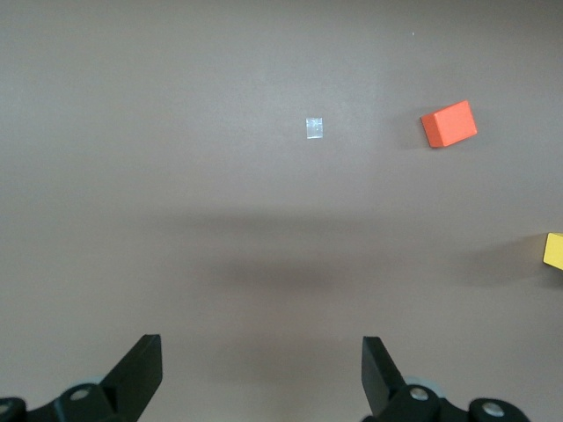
camera range to the surface at (399, 149) - 518mm
camera range to the surface at (337, 348) - 582mm
camera range to the surface at (284, 403) - 606mm
camera range to the surface at (101, 105) - 511mm
